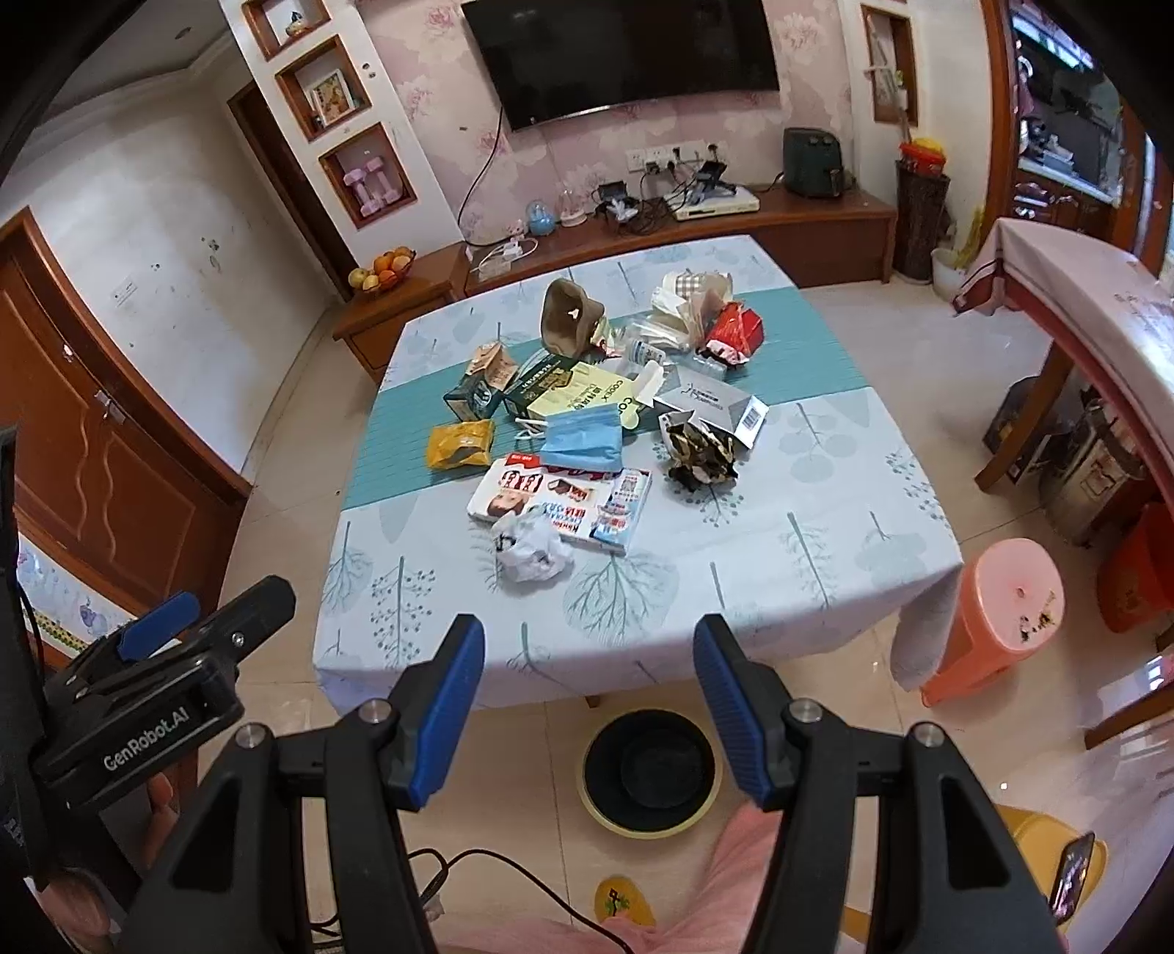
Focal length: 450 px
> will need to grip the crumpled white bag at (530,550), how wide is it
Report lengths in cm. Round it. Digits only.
6
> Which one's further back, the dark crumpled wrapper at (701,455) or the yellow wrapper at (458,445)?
yellow wrapper
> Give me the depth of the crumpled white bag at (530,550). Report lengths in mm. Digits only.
371
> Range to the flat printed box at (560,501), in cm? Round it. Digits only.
43
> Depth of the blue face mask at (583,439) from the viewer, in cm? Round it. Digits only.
43
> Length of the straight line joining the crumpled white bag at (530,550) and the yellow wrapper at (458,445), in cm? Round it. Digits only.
18
